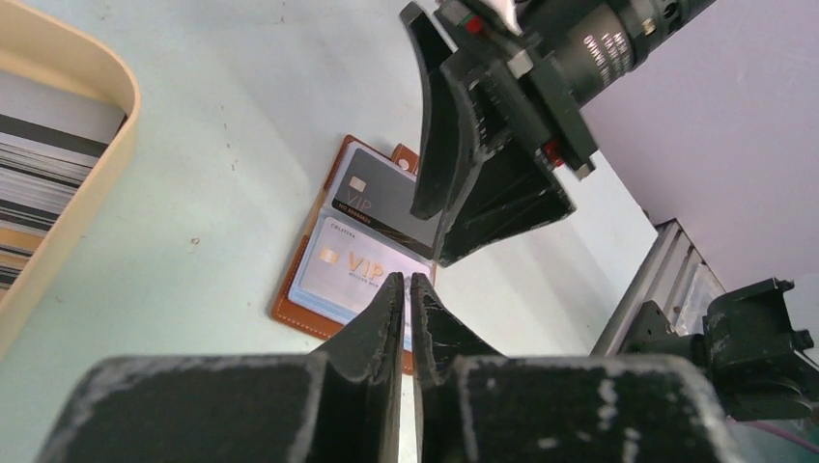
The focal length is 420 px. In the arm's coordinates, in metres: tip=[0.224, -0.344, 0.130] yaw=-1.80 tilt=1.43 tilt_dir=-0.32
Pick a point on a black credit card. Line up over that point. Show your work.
Black credit card: at (377, 187)
Where the gripper would land: (292, 354)
Gap right in the picture ≈ 0.039 m
Gap up in the picture ≈ 0.123 m
Picture right, in the arm's axes = (cos(yaw), sin(yaw)) = (cos(-1.80), sin(-1.80)) = (-0.227, -0.974)
Picture up, in the arm's axes = (-sin(yaw), cos(yaw)) = (0.974, -0.227)
Move = gap right × picture right + gap up × picture up = 0.039 × (-0.227, -0.974) + 0.123 × (0.974, -0.227) = (0.111, -0.066) m
Goal = tip + move = (0.224, -0.344) + (0.111, -0.066) = (0.335, -0.410) m
Distance to move = √(0.111² + (-0.066)²) = 0.129 m
Lined up already (within 0.02 m)? 0.129 ≥ 0.02, so no
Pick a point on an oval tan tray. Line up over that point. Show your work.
Oval tan tray: at (55, 55)
Where the gripper would land: (292, 354)
Gap right in the picture ≈ -0.153 m
Gap up in the picture ≈ 0.126 m
Picture right, in the arm's axes = (cos(yaw), sin(yaw)) = (cos(-1.80), sin(-1.80)) = (-0.227, -0.974)
Picture up, in the arm's axes = (-sin(yaw), cos(yaw)) = (0.974, -0.227)
Move = gap right × picture right + gap up × picture up = -0.153 × (-0.227, -0.974) + 0.126 × (0.974, -0.227) = (0.157, 0.120) m
Goal = tip + move = (0.224, -0.344) + (0.157, 0.120) = (0.381, -0.224) m
Distance to move = √(0.157² + 0.120²) = 0.198 m
Lined up already (within 0.02 m)? 0.198 ≥ 0.02, so no
